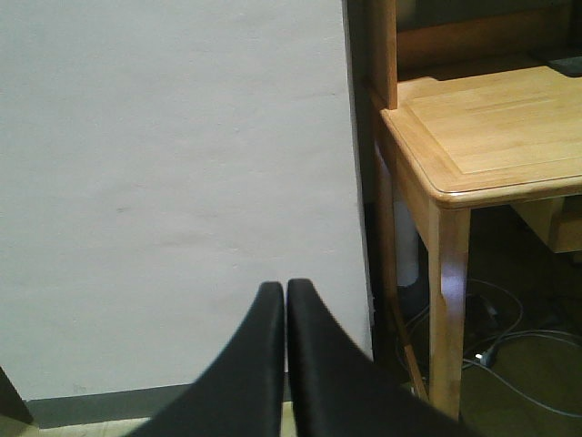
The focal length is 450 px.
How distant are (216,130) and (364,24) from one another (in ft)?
1.182

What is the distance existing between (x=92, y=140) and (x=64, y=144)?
51 millimetres

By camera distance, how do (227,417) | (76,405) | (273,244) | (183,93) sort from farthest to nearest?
(76,405) > (273,244) > (183,93) > (227,417)

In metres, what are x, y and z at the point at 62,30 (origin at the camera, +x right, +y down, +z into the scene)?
(-0.340, -0.261, 0.705)

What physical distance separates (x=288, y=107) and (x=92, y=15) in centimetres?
33.5

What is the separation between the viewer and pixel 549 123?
0.630 meters

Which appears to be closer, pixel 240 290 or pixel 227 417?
pixel 227 417

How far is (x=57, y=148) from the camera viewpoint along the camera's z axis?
0.806 m

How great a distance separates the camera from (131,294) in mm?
978

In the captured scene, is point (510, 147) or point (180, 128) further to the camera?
point (180, 128)

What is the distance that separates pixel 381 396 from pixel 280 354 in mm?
23

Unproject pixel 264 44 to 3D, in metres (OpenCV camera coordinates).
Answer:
(-0.028, -0.246, 0.720)

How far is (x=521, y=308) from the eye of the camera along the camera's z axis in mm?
1318

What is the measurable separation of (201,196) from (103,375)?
1.892ft

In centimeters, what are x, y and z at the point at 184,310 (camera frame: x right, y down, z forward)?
(-21.6, 24.9, 100.5)

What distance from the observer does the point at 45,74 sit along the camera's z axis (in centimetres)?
73.9

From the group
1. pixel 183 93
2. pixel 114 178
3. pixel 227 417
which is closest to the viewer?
pixel 227 417

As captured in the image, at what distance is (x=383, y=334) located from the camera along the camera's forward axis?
1233 millimetres

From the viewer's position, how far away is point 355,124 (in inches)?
31.10

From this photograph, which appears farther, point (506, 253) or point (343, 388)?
point (506, 253)

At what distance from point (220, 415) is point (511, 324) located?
141.4 centimetres

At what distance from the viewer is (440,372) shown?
712 millimetres

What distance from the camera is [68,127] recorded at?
0.787m
